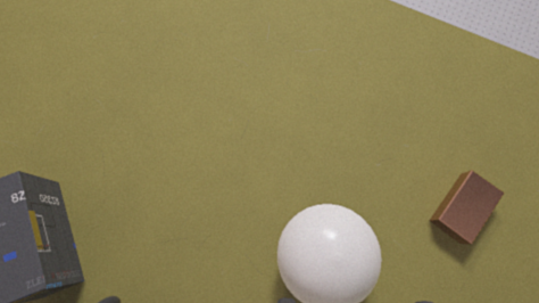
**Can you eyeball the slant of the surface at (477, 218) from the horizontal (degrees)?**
0 deg

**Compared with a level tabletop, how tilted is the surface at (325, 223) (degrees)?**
38 deg

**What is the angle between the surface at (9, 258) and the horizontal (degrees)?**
0 deg

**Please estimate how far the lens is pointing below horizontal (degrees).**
76 deg

